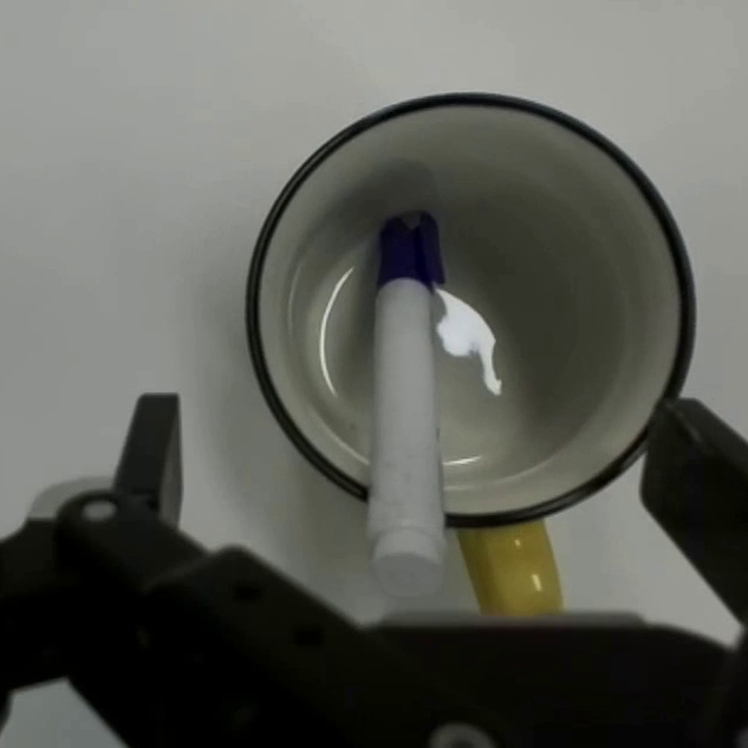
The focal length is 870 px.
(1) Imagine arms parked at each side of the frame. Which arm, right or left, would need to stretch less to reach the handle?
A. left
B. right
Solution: B
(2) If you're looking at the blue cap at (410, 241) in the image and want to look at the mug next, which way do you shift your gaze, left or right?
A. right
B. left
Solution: A
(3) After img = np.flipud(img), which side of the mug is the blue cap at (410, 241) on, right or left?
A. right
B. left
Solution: B
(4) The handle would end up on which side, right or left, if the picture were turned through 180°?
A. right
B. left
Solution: B
